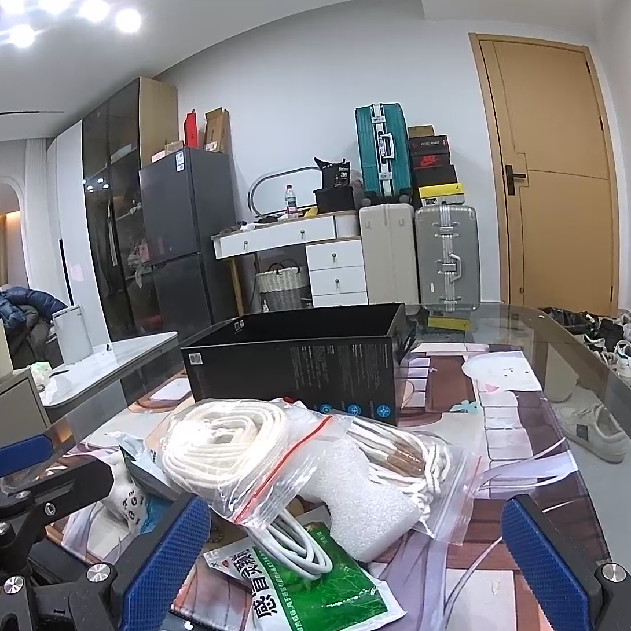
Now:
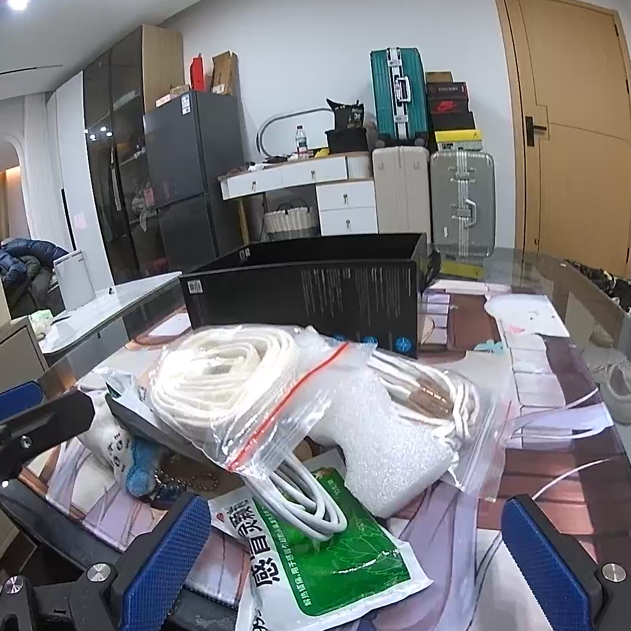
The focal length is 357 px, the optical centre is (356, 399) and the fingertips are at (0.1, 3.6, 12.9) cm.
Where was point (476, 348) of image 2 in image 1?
[451, 409]
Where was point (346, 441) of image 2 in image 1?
[331, 499]
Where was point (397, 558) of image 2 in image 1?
[376, 594]
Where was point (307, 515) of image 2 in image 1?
[299, 558]
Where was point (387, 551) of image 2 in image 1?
[367, 589]
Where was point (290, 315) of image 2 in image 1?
[282, 386]
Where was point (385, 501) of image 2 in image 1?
[364, 548]
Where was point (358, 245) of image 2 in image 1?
[343, 315]
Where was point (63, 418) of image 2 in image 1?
[85, 486]
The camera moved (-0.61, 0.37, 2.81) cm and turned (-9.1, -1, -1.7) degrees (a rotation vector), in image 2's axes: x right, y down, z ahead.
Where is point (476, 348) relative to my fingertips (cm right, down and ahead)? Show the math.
Match in image 1: (451, 409)
Lens distortion: too large to triangulate
Depth by eye ≈ 26.1 cm
Right of the camera ≈ 9.2 cm
Down from the camera ≈ -3.9 cm
Offset = (right, down, depth) - fingertips = (9.2, -3.9, 26.1) - (0.1, 3.6, 12.9) = (9.1, -7.5, 13.2) cm
Is that point where the fingertips would close? no
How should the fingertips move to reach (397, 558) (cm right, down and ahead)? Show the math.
Match in image 1: (376, 594)
Lens distortion: too large to triangulate
Depth by eye ≈ 11.8 cm
Right of the camera ≈ 1.5 cm
Down from the camera ≈ 5.7 cm
Offset = (right, down, depth) - fingertips = (1.5, 5.7, 11.8) - (0.1, 3.6, 12.9) = (1.4, 2.1, -1.1) cm
Is that point where the fingertips would close? maybe
